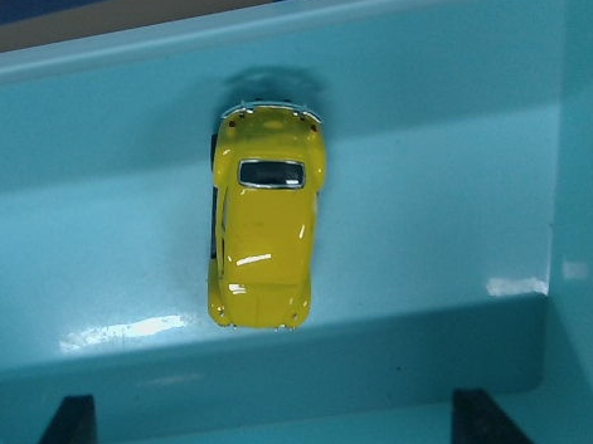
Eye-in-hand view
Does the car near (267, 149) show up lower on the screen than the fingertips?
no
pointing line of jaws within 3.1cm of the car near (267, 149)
no
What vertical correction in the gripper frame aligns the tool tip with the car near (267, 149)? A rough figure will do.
up by 7cm
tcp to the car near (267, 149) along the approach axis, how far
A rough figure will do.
7cm
